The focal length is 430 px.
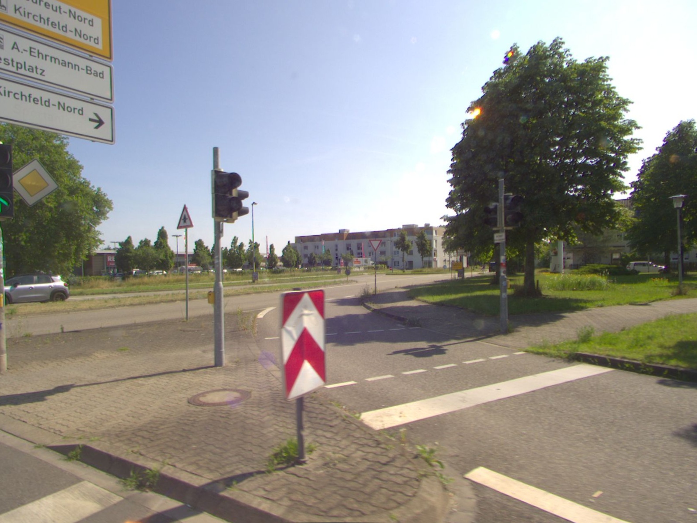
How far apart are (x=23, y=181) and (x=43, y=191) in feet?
1.15

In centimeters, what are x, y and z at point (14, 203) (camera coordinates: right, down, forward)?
(-536, -89, 668)

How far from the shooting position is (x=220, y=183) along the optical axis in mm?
6801

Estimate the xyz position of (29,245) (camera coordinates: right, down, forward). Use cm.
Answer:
(-2901, -142, 3783)

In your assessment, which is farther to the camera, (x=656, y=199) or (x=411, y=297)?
(x=656, y=199)

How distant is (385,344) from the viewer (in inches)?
366

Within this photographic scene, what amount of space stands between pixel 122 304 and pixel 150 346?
1207 cm

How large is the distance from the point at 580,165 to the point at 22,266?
4691 cm

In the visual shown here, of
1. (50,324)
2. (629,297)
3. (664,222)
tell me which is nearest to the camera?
(50,324)

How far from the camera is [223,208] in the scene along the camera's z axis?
6729 millimetres

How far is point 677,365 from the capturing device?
21.3 feet

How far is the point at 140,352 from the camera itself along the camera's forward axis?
27.1 ft

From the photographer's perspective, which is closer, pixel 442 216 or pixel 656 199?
pixel 442 216

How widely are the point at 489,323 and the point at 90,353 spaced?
9.95m

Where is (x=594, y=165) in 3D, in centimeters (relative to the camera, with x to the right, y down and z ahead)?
(887, -332, 1590)

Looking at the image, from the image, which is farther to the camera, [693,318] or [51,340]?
[693,318]

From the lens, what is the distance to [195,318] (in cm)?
1357

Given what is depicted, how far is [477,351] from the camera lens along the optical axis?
8582 millimetres

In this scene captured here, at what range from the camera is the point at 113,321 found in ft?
45.9

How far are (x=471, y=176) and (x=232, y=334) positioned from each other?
12.0m

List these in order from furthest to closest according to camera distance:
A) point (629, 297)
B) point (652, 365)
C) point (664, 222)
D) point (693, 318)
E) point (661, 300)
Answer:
1. point (664, 222)
2. point (629, 297)
3. point (661, 300)
4. point (693, 318)
5. point (652, 365)

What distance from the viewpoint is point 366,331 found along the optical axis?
11456 millimetres

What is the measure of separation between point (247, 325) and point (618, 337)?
8.70 m
